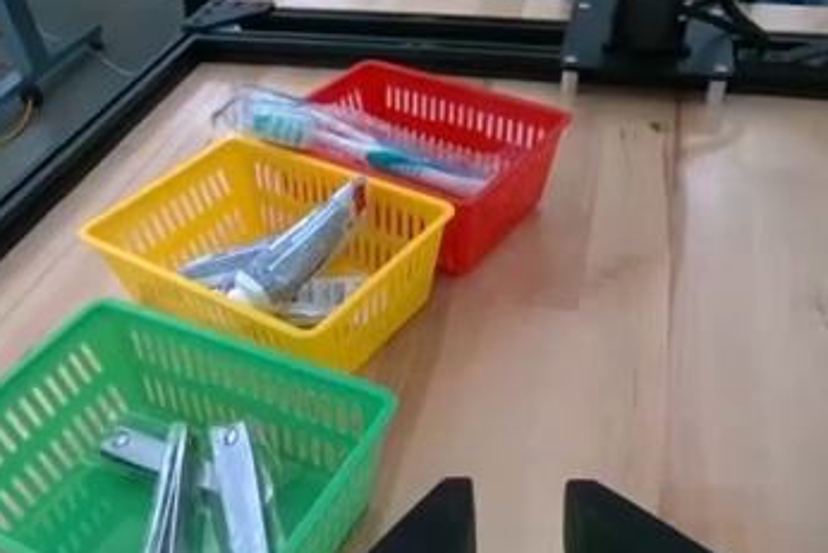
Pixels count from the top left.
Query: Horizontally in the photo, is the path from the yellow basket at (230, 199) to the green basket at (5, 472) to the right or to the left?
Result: left
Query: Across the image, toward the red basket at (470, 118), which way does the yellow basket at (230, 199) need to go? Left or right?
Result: right
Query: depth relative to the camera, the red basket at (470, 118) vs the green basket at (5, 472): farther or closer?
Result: farther
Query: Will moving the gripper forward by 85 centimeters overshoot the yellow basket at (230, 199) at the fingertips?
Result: yep
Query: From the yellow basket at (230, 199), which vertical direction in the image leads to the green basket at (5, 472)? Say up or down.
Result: down
